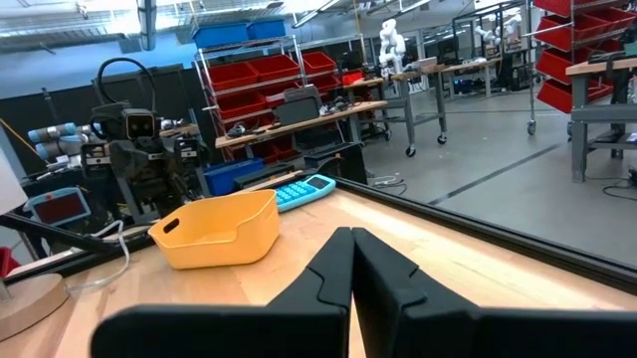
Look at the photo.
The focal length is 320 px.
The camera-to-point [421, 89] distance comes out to 5.14 metres.
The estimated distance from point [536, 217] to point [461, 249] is 1.85 metres.
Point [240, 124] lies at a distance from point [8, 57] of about 2.85 metres.
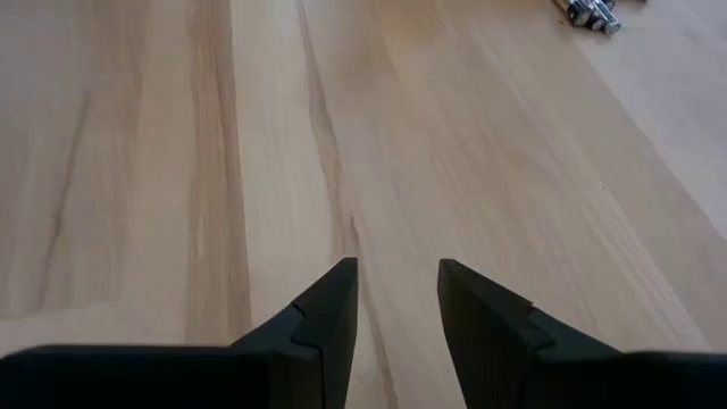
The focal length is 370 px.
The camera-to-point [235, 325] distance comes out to 0.13 metres.
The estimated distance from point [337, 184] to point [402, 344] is 0.07 metres.
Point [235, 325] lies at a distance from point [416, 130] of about 0.12 metres.
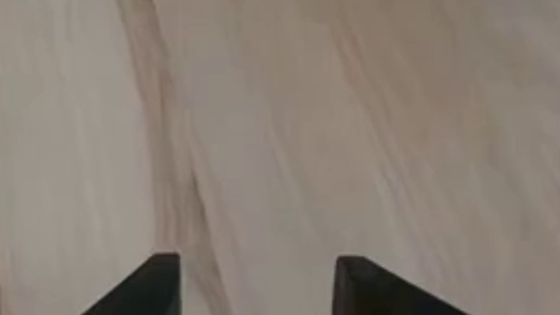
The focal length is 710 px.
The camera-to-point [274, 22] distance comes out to 0.19 metres.
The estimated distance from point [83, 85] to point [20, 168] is 0.03 metres.
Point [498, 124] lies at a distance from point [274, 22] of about 0.06 metres.
